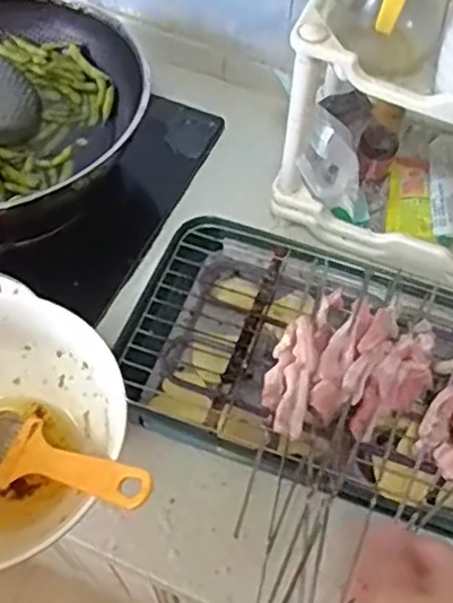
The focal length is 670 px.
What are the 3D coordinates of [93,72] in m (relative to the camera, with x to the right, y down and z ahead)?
(-0.152, -0.262, 0.762)

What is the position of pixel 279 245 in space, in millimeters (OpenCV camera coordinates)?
(54, -57, 676)

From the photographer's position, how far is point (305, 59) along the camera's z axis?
56.4 cm

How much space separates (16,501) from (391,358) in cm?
32.7

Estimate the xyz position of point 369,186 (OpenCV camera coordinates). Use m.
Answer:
(0.171, -0.137, 0.781)

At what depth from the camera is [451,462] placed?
541 mm

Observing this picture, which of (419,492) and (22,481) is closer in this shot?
(22,481)

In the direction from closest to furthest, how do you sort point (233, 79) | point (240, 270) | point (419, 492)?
point (419, 492)
point (240, 270)
point (233, 79)

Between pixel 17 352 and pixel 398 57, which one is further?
pixel 398 57

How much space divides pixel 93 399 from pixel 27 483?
2.51 inches

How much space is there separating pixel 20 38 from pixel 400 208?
48.7cm

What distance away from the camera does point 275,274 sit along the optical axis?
0.66m

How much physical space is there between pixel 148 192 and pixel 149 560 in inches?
15.84

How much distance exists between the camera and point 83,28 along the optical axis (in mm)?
770

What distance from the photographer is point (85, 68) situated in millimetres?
769

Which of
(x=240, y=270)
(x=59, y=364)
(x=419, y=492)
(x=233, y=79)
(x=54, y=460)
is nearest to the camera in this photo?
(x=54, y=460)

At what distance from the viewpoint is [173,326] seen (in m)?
0.65

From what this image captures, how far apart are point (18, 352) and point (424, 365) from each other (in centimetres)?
34.5

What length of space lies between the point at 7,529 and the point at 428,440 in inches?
13.18

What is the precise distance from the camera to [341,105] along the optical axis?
793 mm

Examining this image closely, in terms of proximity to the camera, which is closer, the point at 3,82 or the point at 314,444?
the point at 314,444

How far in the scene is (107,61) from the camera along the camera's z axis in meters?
0.77

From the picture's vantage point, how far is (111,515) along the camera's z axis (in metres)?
0.60
